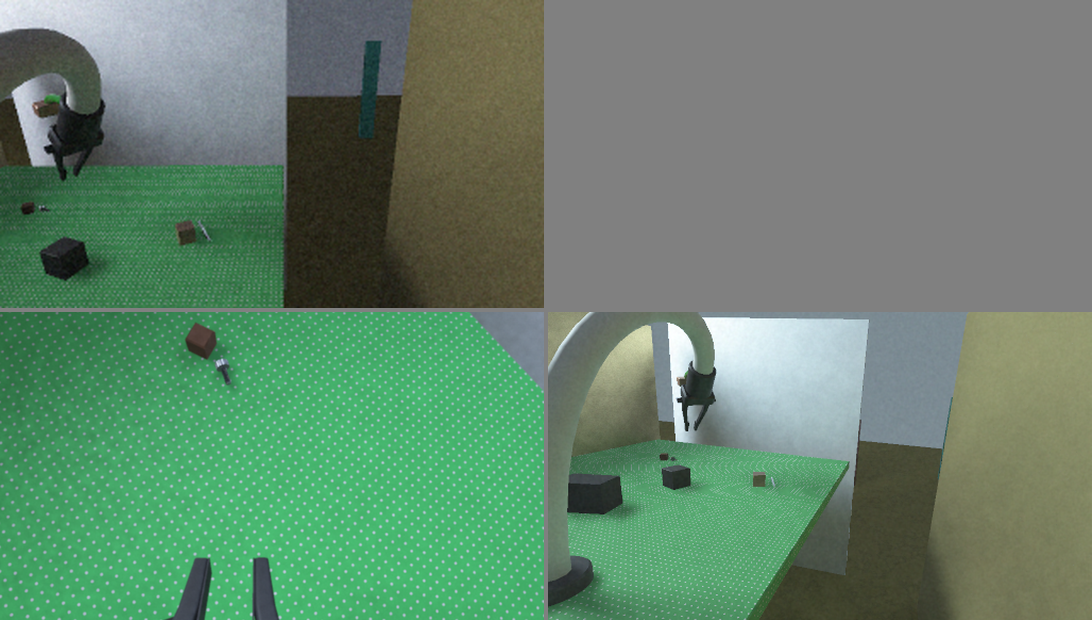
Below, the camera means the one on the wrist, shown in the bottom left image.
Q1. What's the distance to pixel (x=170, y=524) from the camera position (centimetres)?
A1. 23.9

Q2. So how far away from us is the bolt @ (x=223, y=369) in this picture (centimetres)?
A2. 25.9

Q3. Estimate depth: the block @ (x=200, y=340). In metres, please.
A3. 0.248

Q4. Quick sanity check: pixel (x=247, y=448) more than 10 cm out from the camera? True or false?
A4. True

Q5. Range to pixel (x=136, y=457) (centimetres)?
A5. 24.4

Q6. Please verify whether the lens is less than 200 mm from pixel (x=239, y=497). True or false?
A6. False

